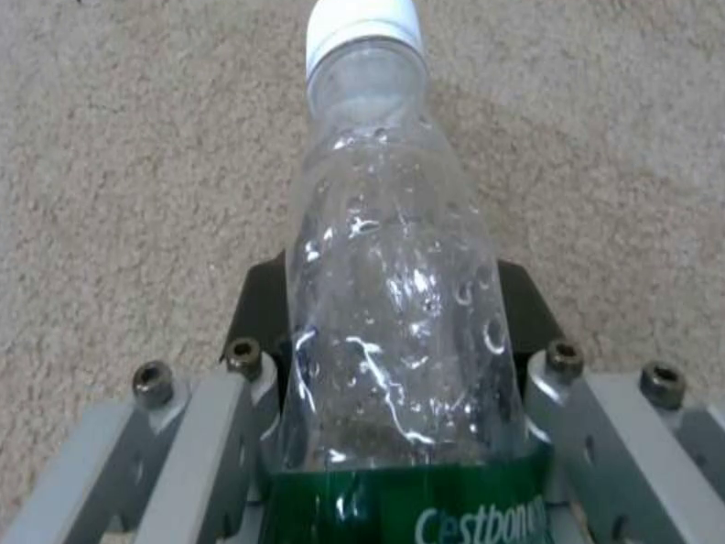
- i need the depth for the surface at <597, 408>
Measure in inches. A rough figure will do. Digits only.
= 3
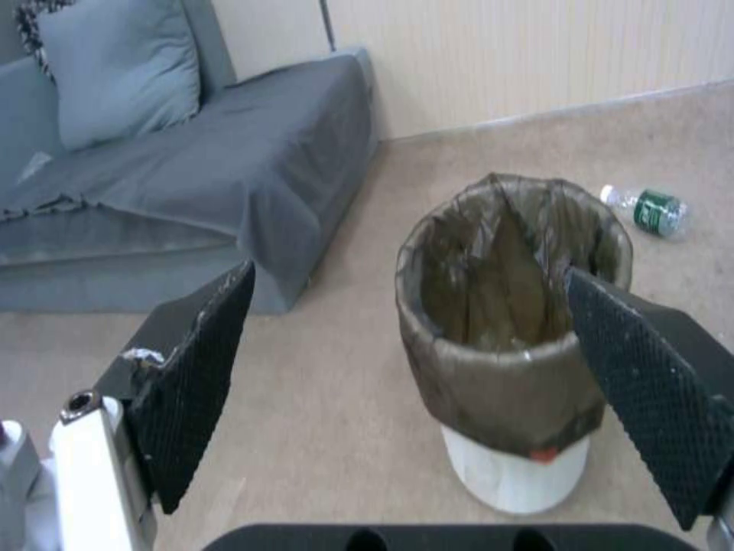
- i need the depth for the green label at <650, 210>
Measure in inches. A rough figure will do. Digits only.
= 29
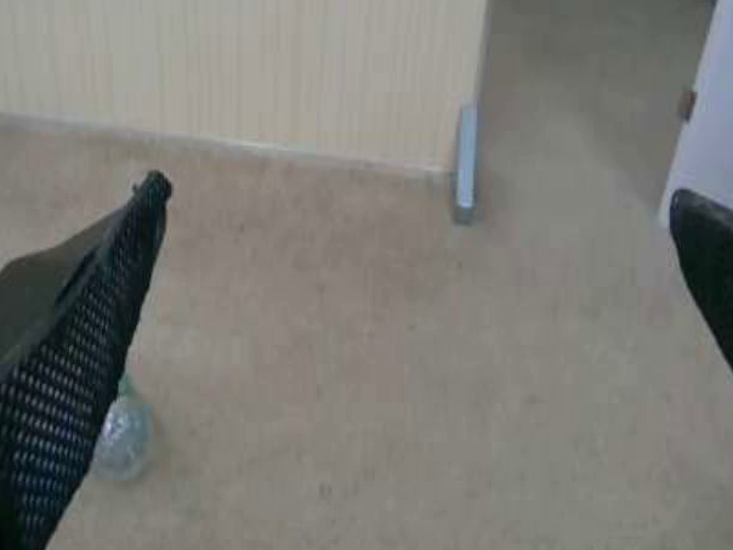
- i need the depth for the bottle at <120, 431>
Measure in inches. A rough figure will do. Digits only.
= 23
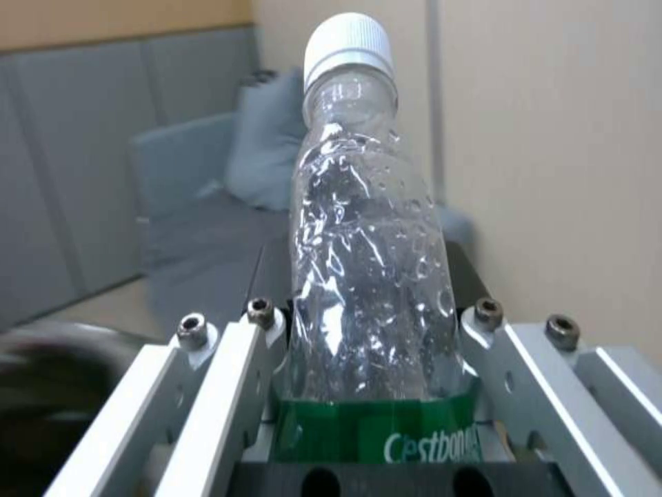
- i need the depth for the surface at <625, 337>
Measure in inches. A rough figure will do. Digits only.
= 27
